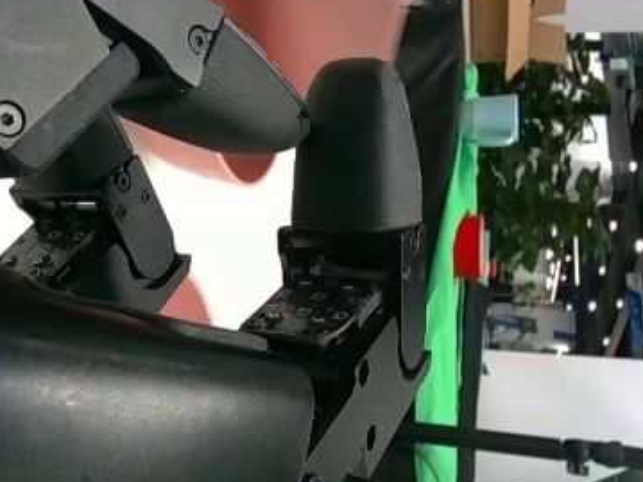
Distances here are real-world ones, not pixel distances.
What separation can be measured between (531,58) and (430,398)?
1699 mm

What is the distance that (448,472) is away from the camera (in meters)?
0.969

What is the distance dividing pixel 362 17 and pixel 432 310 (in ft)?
2.353

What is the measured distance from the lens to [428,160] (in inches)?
41.02

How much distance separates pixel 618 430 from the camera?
1766 millimetres

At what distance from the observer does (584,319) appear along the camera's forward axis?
4.838 meters

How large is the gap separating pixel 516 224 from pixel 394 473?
313.0cm

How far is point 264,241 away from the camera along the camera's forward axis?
0.548 m

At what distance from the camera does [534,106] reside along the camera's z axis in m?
3.839

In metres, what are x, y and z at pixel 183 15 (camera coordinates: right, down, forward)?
(-0.019, -0.031, 0.097)

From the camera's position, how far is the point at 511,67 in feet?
7.301

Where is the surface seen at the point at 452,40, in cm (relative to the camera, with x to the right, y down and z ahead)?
(21.5, -33.1, 114.8)

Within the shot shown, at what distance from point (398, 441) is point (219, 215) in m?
0.532

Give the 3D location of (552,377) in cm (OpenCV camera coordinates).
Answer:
(60.4, 35.5, 185.6)

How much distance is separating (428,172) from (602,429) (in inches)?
42.64

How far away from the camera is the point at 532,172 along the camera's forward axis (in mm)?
3899

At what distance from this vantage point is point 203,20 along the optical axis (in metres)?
0.100
